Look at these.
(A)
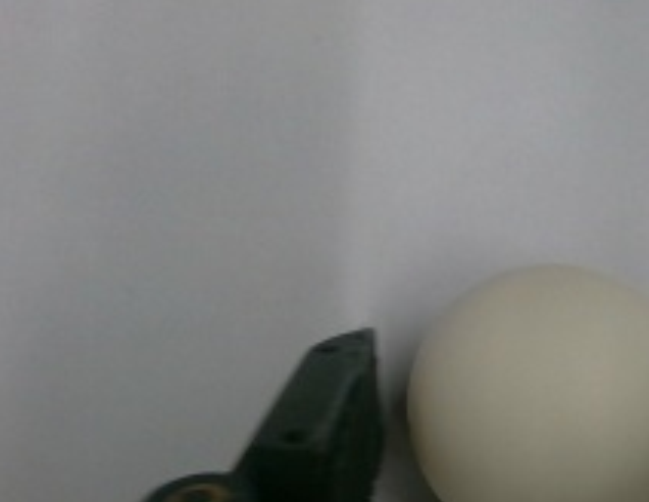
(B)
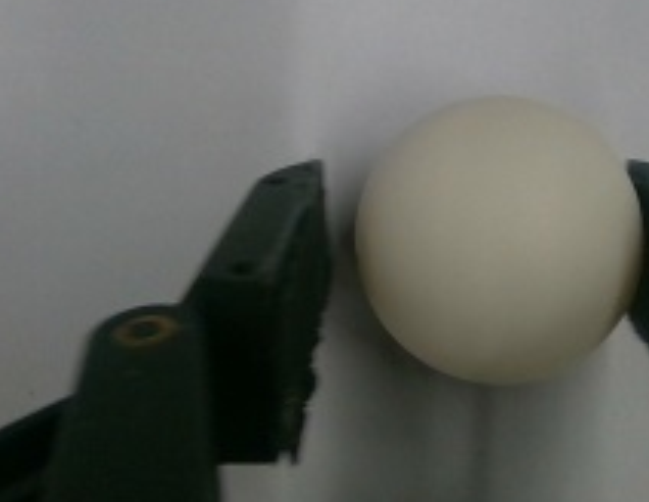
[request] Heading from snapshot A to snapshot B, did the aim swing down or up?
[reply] down
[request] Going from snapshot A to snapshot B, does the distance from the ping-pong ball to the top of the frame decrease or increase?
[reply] decrease
